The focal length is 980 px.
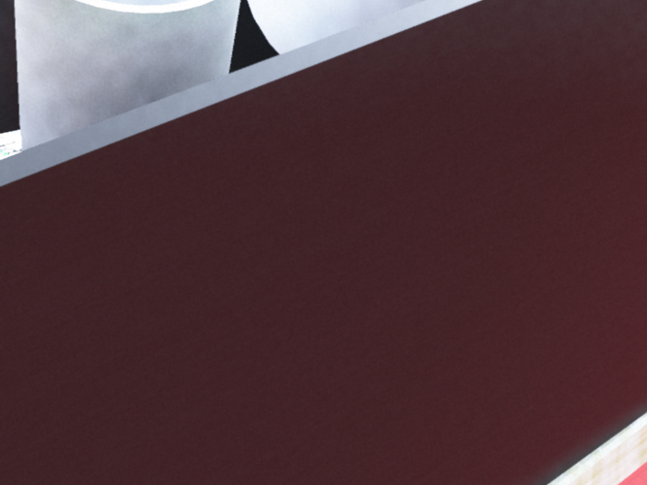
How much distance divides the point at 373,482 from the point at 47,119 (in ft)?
0.540

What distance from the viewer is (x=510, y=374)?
360 millimetres

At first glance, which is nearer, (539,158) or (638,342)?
(539,158)

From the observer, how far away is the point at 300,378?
28.9 centimetres

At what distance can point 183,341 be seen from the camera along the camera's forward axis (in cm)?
25.5

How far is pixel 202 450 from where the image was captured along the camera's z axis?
0.276 m

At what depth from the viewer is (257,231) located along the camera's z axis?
25.6 centimetres

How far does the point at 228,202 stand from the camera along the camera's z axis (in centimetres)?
24.6

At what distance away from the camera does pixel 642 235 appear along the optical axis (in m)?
0.378

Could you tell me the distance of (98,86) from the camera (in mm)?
303

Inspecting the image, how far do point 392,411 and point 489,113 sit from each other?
0.338ft

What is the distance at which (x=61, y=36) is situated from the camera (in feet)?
0.960

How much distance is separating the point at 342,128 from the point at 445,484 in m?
0.162

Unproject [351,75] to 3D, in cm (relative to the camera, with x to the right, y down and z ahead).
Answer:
(0.7, -4.4, 25.5)

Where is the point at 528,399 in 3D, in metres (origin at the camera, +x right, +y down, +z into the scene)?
(0.078, 0.060, 0.374)

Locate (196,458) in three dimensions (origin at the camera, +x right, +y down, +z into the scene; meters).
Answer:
(-0.036, 0.061, 0.275)

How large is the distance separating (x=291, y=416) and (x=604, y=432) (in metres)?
0.187

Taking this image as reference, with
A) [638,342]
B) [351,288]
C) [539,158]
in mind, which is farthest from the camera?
[638,342]

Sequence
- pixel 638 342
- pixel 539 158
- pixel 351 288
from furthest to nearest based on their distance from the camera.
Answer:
1. pixel 638 342
2. pixel 539 158
3. pixel 351 288

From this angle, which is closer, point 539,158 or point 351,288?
point 351,288

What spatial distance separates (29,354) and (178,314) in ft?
0.132

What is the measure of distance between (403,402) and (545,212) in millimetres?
80
